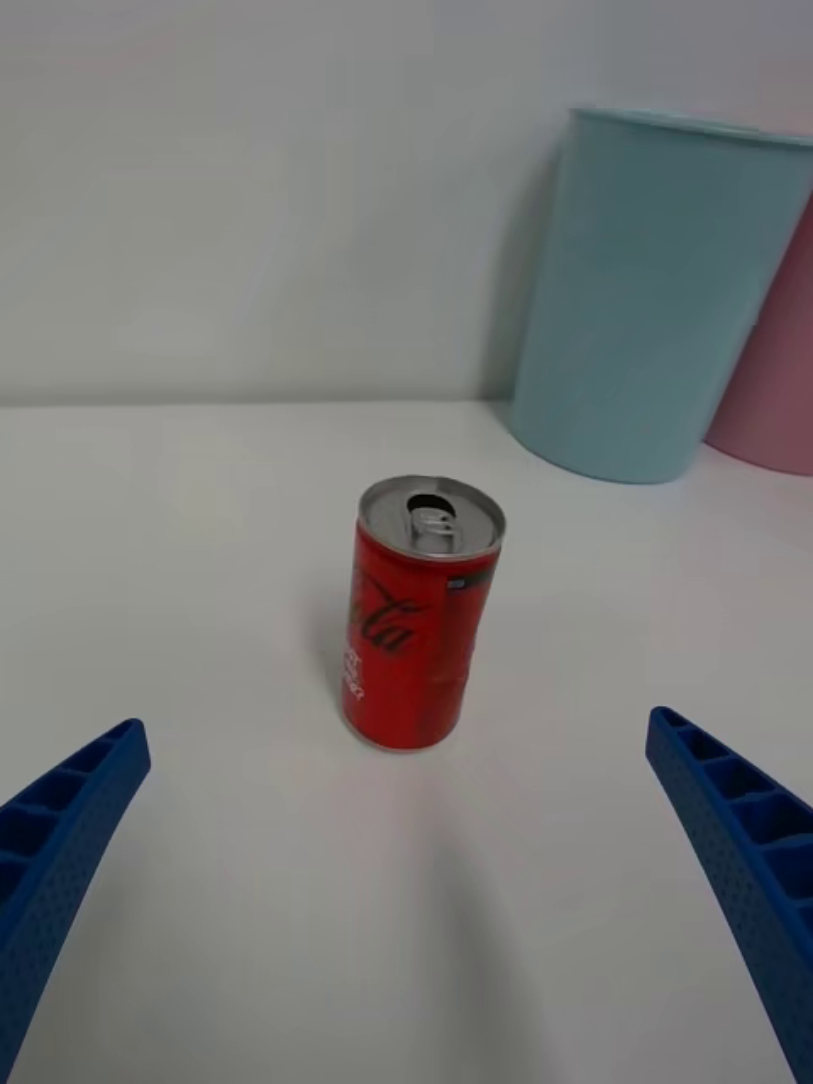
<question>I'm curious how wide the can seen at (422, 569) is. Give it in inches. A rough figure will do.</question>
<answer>approx. 2 inches</answer>
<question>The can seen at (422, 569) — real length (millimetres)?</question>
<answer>approx. 107 millimetres</answer>
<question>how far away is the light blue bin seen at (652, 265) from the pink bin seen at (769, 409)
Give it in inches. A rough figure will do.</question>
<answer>approx. 7 inches</answer>
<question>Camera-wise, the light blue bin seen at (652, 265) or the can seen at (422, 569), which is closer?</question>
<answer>the can</answer>
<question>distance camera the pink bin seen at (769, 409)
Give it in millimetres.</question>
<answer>approx. 518 millimetres</answer>
